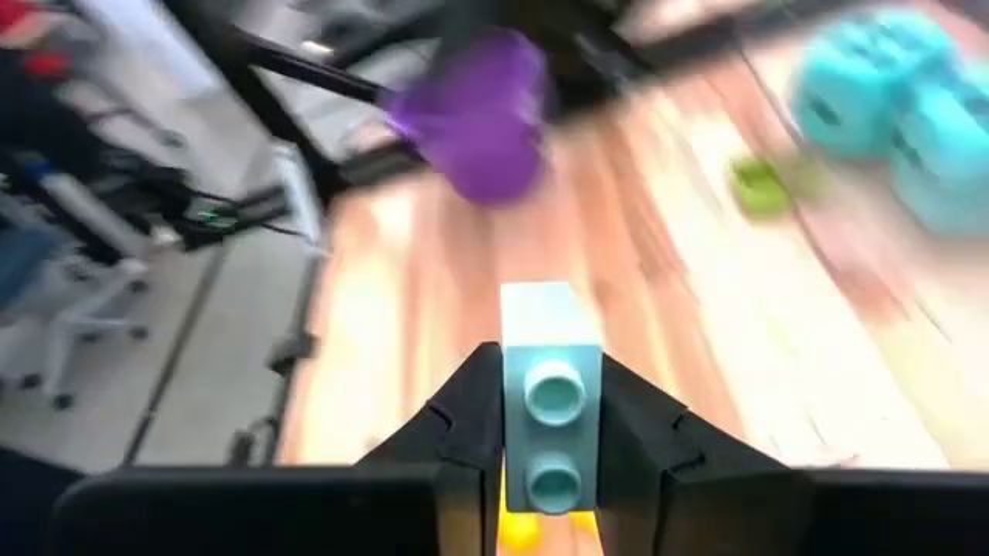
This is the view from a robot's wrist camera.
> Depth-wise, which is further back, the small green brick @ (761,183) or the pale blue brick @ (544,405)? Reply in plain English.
Out of the small green brick @ (761,183) and the pale blue brick @ (544,405), the one further from the camera is the small green brick.
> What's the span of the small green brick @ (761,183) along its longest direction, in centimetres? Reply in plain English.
Based on the photo, the length of the small green brick @ (761,183) is estimated at 6.0cm.
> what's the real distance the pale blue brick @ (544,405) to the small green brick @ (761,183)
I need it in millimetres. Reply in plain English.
The pale blue brick @ (544,405) and the small green brick @ (761,183) sit about 422mm from each other.
